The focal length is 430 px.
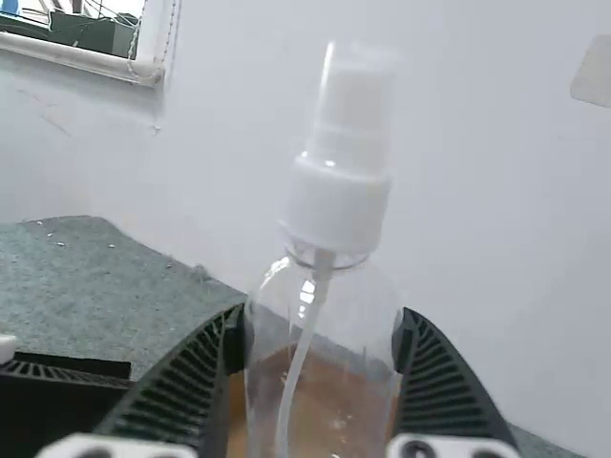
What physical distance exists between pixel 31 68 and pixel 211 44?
17.38 inches

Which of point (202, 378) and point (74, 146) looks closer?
point (202, 378)

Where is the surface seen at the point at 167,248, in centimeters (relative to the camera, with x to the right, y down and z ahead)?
(-23.9, 3.1, 70.1)

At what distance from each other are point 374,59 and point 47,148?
662 millimetres

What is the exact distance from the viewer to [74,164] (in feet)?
2.584

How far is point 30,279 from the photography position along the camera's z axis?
21.71 inches

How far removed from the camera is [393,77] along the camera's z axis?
1.596ft

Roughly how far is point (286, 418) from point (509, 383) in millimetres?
434

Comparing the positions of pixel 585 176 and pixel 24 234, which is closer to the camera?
pixel 585 176

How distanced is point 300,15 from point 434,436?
21.62 inches

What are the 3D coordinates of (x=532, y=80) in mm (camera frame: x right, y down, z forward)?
(213, -146, 423)

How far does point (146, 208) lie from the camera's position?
2.343 ft

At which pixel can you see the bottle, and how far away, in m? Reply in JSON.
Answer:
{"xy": [325, 334], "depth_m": 0.109}

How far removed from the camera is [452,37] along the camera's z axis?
45.3 cm

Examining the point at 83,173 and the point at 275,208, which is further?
the point at 83,173

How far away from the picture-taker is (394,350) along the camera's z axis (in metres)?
0.117

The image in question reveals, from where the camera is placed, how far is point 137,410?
8.2cm

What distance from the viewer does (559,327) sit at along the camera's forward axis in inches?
17.38
